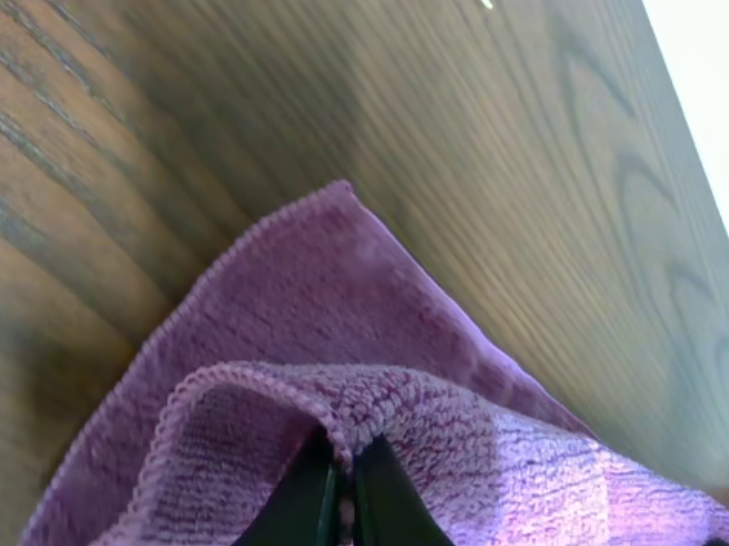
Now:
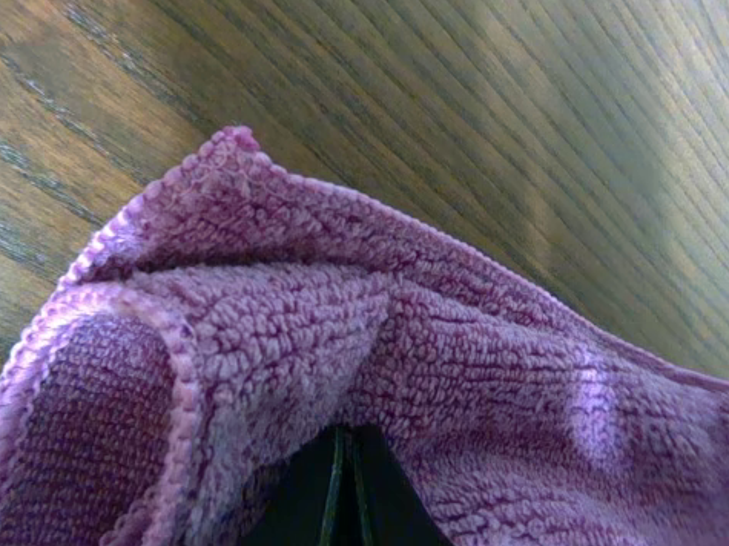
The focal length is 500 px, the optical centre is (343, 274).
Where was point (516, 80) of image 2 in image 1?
[430, 170]
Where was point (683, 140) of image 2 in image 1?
[530, 219]
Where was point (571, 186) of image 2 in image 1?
[460, 237]
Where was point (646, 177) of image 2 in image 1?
[506, 239]
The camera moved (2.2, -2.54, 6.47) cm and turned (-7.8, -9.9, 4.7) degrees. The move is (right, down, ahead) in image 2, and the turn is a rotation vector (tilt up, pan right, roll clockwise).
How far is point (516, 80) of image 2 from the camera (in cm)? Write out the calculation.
Same point in image 1: (430, 170)
Lens distortion: small
Corrected for the turn = (430, 170) rotated by (7.8, 9.9, -4.7) degrees = (516, 78)
Shift in y = 78 - 80 = -2 px, too small to triangulate
Estimated depth ~ 11.5 cm
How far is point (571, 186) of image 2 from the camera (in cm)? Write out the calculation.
Same point in image 1: (460, 237)
Lens distortion: small
Corrected for the turn = (460, 237) rotated by (7.8, 9.9, -4.7) degrees = (553, 149)
Shift in y = 149 - 186 = -37 px
Pixels from centre = 149 - 274 = -125 px
Depth = (focal length * move down - pixels from centre * move ahead) / shift = (500 * (-2.54) - (-125) * 6.47) / (-37) = (-1270 - (-808.75)) / (-37) = -461.25 / (-37) = 12.5 cm
